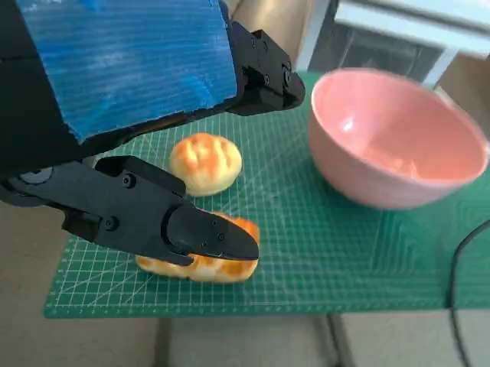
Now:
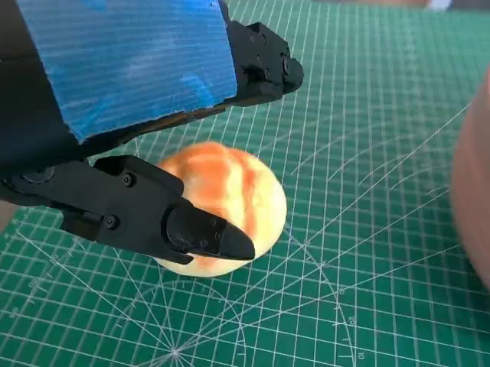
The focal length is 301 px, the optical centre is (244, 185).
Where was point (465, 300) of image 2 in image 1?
[323, 194]
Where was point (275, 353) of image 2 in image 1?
hidden
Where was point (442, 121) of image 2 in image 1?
[306, 124]
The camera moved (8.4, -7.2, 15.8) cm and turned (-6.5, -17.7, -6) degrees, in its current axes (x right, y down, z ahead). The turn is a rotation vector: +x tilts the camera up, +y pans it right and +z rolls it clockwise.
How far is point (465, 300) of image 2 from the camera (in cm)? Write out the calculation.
Same point in image 1: (323, 194)
Lens distortion: small
Without the rotation = (323, 194) rotated by (6.5, 17.7, 6) degrees = (435, 173)
Disparity in y = 173 - 300 = -127 px
Pixels from centre = 173 - 185 = -12 px
Depth = (focal length * move down - pixels from centre * move ahead) / disparity = (301 * (-7.2) - (-12) * 15.8) / (-127) = (-2167.2 - (-189.6)) / (-127) = -1977.6 / (-127) = 15.6 cm
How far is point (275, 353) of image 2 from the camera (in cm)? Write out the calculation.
Same point in image 1: hidden, so can't triangulate
Depth ~ 14.4 cm
